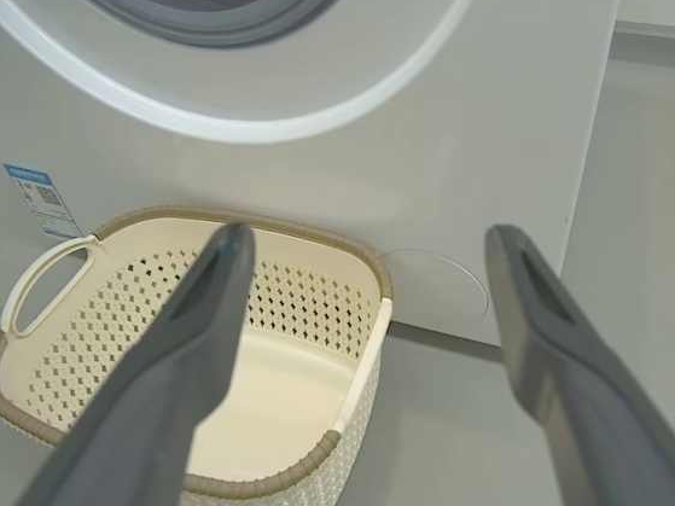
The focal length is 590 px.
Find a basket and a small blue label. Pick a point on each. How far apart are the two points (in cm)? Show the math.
Basket: pixel (279, 438), depth ≈ 49.7 cm
Small blue label: pixel (33, 182), depth ≈ 60.3 cm
Difference in the image plane ≈ 34.7 cm
Depth difference = 60.3 - 49.7 = 10.6 cm
Straight-line distance = √(difference in the image plane² + depth difference²) = √(34.7² + 10.6²) = 36.3 cm
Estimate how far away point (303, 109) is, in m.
0.444
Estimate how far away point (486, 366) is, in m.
0.549
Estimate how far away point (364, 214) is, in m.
0.478
